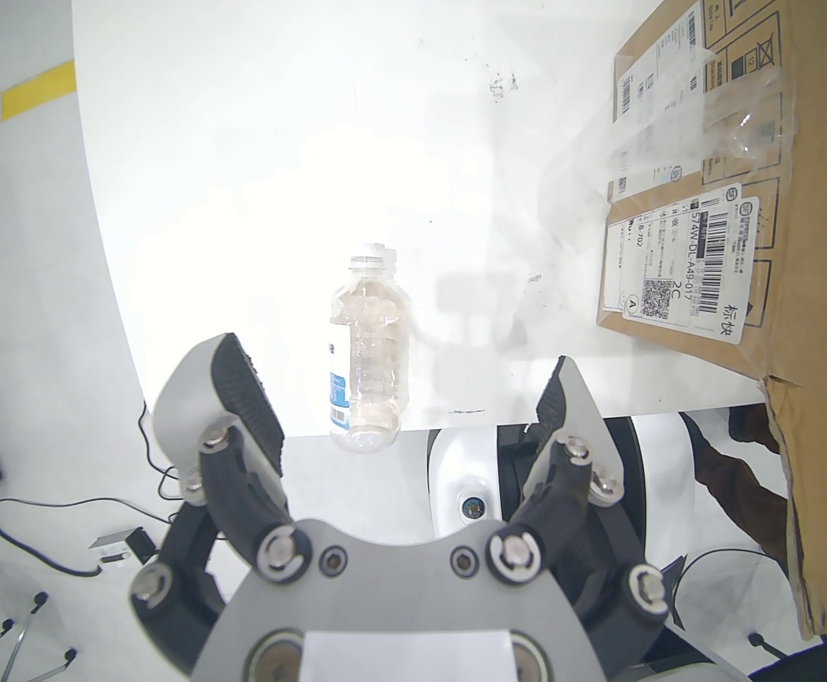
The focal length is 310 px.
Could you estimate how far the white label at [673, 57] is from the camera, in millimeters? Reply in plain English. The scene depth at the white label at [673, 57] is 163 mm.
The bottle at [369, 320] length, in millimeters? Reply in plain English. Taking its longest dimension, the bottle at [369, 320] measures about 189 mm.
